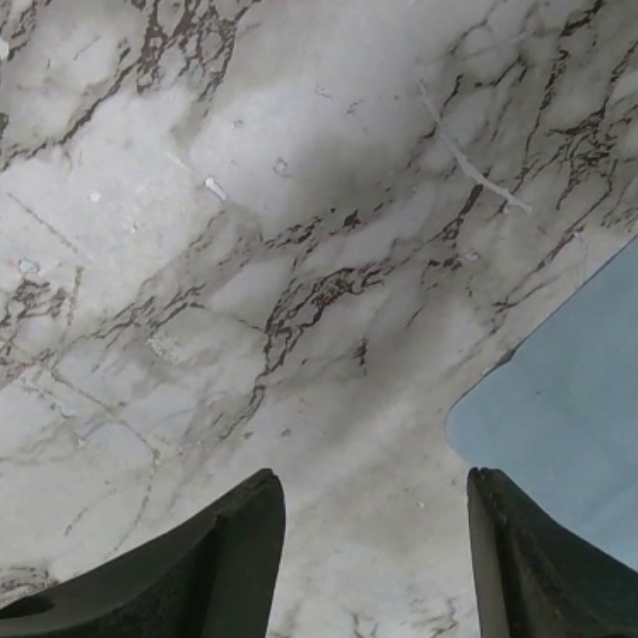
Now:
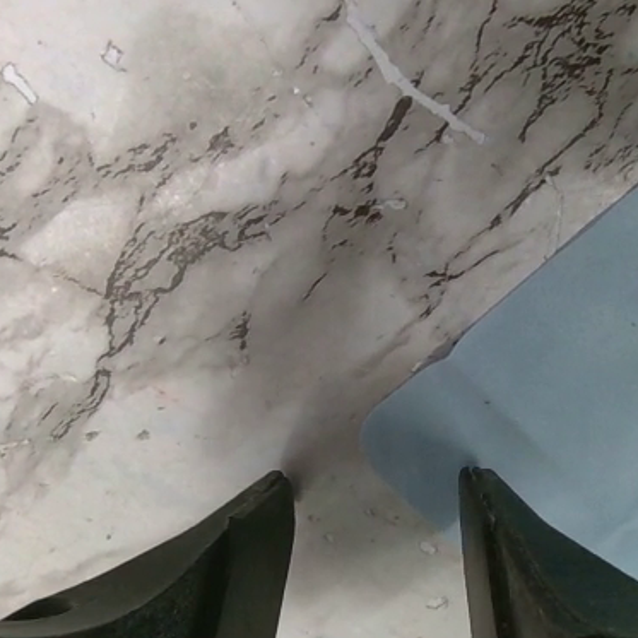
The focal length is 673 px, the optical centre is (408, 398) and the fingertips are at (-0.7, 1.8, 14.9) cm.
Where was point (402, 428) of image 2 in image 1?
[476, 417]
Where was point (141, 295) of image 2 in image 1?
[290, 329]
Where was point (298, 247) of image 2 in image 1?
[403, 290]
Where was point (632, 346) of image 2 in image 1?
out of view
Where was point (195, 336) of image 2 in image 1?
[328, 357]
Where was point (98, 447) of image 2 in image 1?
[252, 444]
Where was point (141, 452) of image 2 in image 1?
[283, 446]
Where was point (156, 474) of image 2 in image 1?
[293, 462]
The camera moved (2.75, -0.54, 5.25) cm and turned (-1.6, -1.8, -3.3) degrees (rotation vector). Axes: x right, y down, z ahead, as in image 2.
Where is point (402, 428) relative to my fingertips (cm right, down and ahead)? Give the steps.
In image 1: (476, 417)
Lens distortion: small
Without the rotation = (476, 417) rotated by (1.6, 1.8, 3.3) degrees = (497, 403)
Shift in x = 497 - 402 = 95 px
Pixels from centre = 497 - 408 = 89 px
Depth = (focal length * move right - pixels from centre * move ahead) / shift = (673 * 2.75 - 89 * 5.25) / 95 = (1850.75 - 467.25) / 95 = 1383.5 / 95 = 14.6 cm
Right of the camera = (x - centre x) * depth / focal length = (402 - 408) * 14.6 / 673 = -0.1 cm
Down from the camera = (y - centre y) * depth / focal length = (428 - 398) * 14.6 / 673 = 0.7 cm
Offset = (right, down, depth) - fingertips = (-0.1, 0.7, 14.6) - (-0.7, 1.8, 14.9) = (0.6, -1.1, -0.3) cm
Between the fingers? maybe
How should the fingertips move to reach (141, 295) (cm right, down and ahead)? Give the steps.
In image 1: (290, 329)
Lens distortion: small
Without the rotation = (290, 329) rotated by (1.6, 1.8, 3.3) degrees = (316, 304)
Shift in x = 316 - 141 = 175 px
Pixels from centre = 316 - 408 = -92 px
Depth = (focal length * move right - pixels from centre * move ahead) / shift = (673 * 2.75 - (-92) * 5.25) / 175 = (1850.75 - (-483)) / 175 = 2333.75 / 175 = 13.3 cm
Right of the camera = (x - centre x) * depth / focal length = (141 - 408) * 13.3 / 673 = -5.3 cm
Down from the camera = (y - centre y) * depth / focal length = (295 - 398) * 13.3 / 673 = -2.0 cm
Offset = (right, down, depth) - fingertips = (-5.3, -2.0, 13.3) - (-0.7, 1.8, 14.9) = (-4.6, -3.8, -1.6) cm
Between the fingers? no
